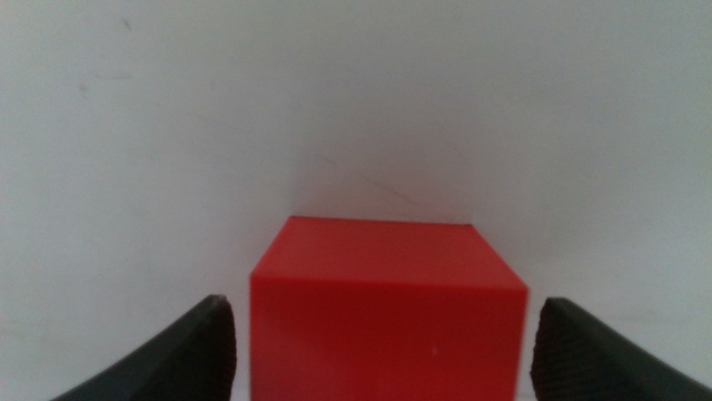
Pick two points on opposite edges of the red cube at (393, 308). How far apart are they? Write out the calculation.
Actual size: about 6.0 cm
Edge pixels: (250, 308), (526, 308)
Apparent size = 526 - 250 = 276 px
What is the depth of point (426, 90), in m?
0.140
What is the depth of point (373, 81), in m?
0.139
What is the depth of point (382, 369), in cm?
10.0
